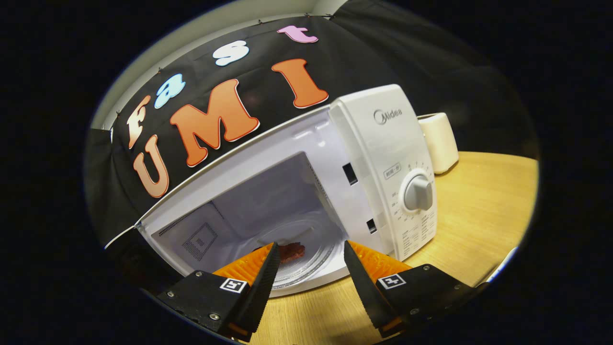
1. camera to the point at (198,258) distance pls
(Unit: millimeters) Roughly is fine. Format: JSON
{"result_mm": 193}
2. What's the as-the-crow-flies distance from the point at (356,103) to the point at (221,224) in millimeters? Roughly is fine. Format: JSON
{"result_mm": 395}
3. What's the depth to the point at (396,212) in millimeters? Roughly is fine. Format: JSON
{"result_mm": 121}
